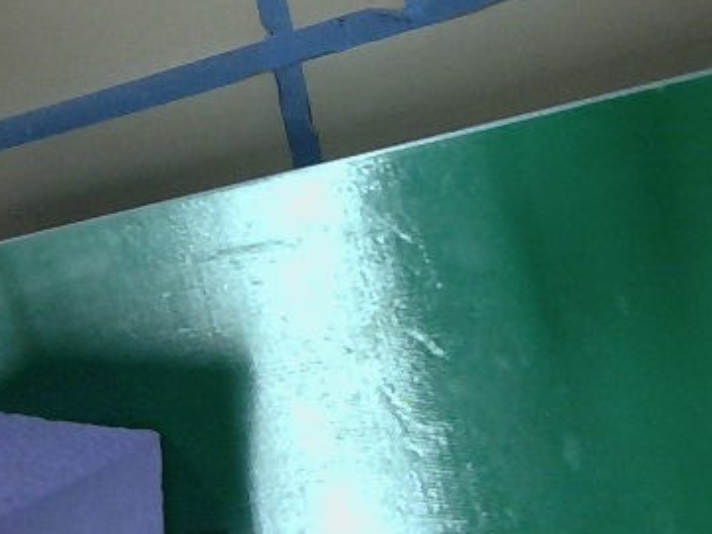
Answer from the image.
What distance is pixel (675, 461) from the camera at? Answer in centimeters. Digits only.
18.2
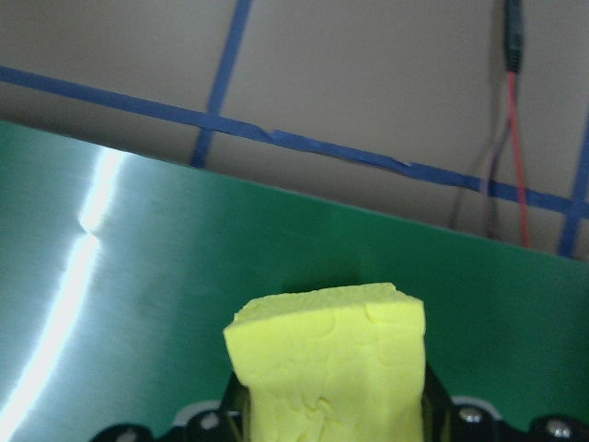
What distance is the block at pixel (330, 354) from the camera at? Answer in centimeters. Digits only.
12.5
